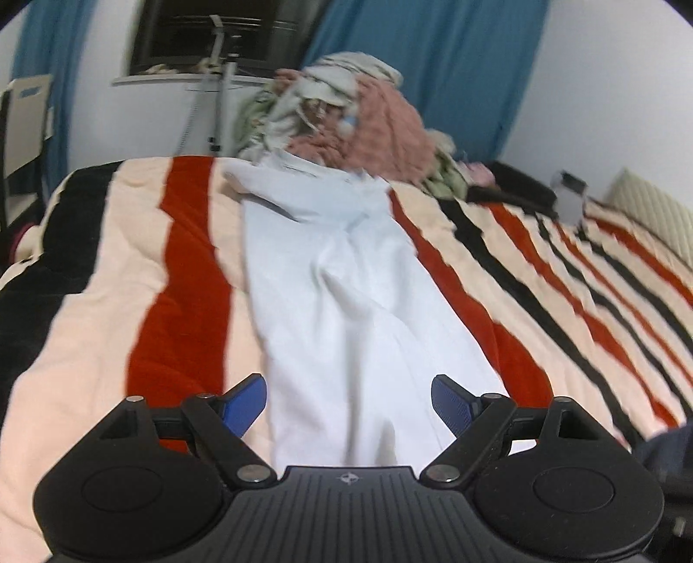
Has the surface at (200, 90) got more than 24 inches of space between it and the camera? Yes
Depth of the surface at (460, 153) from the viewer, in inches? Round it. 65 inches
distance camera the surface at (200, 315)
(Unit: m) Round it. 0.27 meters
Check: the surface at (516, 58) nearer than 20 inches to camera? No
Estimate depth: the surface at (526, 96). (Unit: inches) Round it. 64 inches
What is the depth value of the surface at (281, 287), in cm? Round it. 34 centimeters
